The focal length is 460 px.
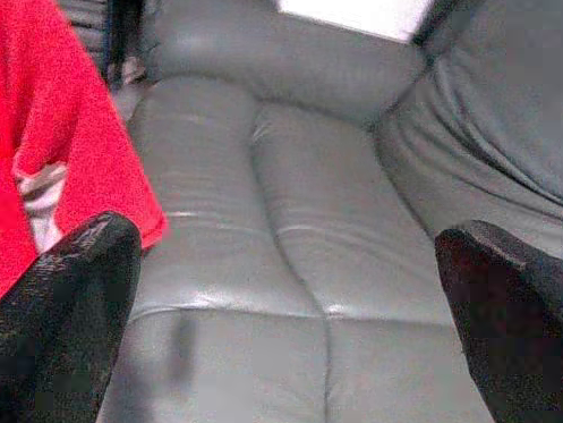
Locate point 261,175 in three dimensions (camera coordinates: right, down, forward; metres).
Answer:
(-0.035, -0.061, 0.777)

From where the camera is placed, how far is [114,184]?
364 millimetres

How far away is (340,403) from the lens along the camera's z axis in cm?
50.1

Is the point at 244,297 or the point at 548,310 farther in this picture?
the point at 244,297

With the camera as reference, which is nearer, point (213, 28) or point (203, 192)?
point (203, 192)

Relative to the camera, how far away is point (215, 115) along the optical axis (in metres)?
0.825

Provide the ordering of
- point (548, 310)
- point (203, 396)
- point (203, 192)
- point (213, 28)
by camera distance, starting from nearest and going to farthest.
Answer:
point (548, 310)
point (203, 396)
point (203, 192)
point (213, 28)

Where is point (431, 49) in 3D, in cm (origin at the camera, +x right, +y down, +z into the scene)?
(32.6, -35.5, 102.2)

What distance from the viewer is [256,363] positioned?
489mm

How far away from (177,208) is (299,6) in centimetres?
56.0

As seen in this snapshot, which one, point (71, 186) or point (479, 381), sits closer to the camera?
point (479, 381)

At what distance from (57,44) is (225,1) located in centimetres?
63.7

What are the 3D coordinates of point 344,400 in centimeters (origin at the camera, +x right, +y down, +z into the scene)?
(6.8, 20.5, 50.5)

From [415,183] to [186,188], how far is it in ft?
1.402

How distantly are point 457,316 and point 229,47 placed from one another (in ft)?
2.828

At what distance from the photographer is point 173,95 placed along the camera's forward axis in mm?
831

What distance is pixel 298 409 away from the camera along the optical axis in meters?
0.467

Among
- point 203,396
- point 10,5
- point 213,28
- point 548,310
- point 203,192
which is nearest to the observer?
point 548,310

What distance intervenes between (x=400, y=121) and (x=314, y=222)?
1.134 feet

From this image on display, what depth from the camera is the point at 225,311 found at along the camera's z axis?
1.730ft

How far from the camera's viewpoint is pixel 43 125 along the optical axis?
36.0 cm

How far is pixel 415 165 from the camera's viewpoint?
86.0cm

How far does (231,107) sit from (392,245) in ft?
1.261
